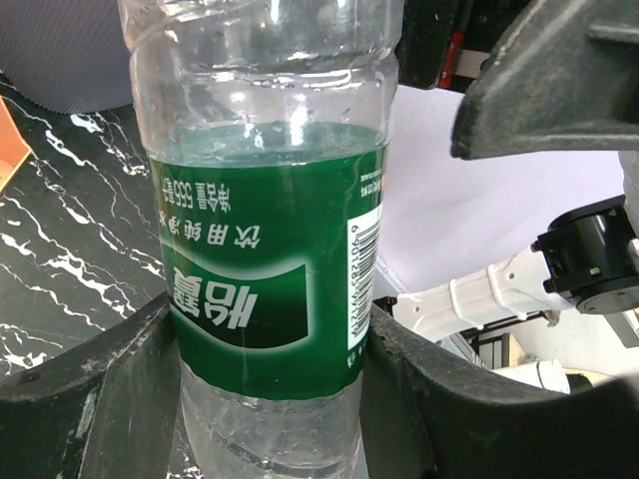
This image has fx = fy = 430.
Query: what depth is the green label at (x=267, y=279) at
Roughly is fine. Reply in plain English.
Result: Roughly 9 cm.
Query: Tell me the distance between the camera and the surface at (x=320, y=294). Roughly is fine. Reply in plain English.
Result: Depth: 9 cm.
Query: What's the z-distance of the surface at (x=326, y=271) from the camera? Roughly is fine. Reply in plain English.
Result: Roughly 9 cm.
